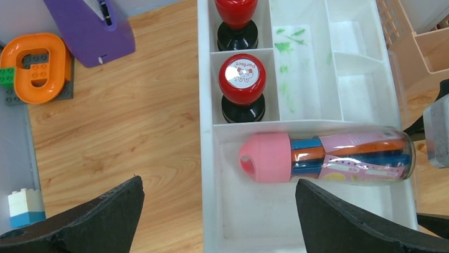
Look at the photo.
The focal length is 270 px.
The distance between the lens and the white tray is 23.8 centimeters.
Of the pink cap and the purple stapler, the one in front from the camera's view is the pink cap.
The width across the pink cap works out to 4.3 centimeters.
